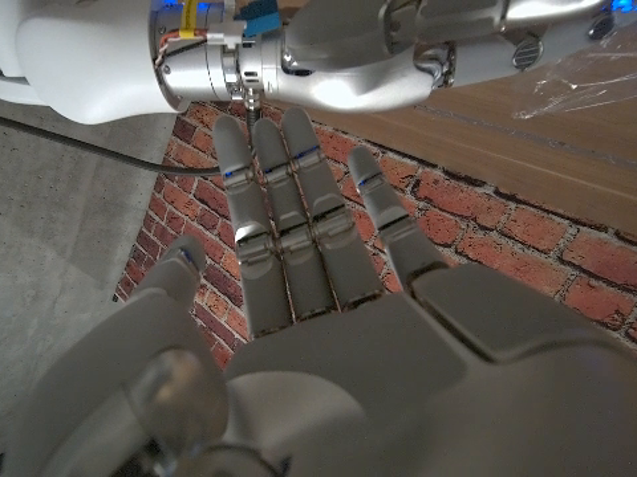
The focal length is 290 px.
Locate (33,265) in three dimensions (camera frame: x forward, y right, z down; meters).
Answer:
(0.838, -0.939, 0.082)

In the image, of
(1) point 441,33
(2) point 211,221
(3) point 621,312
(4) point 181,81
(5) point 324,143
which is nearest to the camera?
(1) point 441,33

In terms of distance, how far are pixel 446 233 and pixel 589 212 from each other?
0.700 feet

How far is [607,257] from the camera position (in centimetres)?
60.9

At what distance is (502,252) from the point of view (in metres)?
0.658

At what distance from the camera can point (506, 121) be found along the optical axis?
40.1 centimetres

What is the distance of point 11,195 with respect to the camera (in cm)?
72.0

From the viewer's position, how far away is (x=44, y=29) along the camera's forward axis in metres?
0.162

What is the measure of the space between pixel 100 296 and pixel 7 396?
0.449 m

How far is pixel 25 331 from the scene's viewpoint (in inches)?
35.09

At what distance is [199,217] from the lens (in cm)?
92.7

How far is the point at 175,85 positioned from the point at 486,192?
646 millimetres

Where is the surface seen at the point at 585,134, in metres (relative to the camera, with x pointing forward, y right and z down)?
(0.363, 0.275, -0.100)

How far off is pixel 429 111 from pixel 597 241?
406 millimetres

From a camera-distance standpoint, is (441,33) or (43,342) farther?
(43,342)

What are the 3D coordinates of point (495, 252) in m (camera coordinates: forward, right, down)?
(0.661, 0.349, 0.027)

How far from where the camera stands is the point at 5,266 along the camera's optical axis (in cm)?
77.2

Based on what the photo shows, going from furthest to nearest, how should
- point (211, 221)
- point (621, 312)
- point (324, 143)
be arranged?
point (211, 221) > point (324, 143) > point (621, 312)

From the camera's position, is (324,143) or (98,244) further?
(98,244)

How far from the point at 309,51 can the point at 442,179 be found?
59.5 cm

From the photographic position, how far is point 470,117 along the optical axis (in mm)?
430

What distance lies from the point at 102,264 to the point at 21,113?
549 millimetres

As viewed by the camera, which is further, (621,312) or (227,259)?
(227,259)
